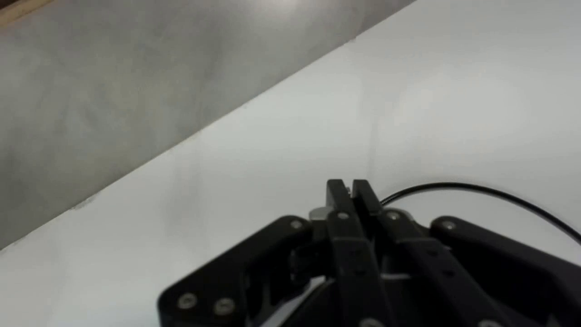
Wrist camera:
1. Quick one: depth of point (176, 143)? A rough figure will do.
about 23 cm
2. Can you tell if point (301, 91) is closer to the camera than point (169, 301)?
no
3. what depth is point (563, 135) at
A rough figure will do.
about 24 cm
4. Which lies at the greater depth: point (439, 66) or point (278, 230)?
point (439, 66)
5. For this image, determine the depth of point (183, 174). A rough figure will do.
about 23 cm
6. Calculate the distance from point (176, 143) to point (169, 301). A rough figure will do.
about 16 cm
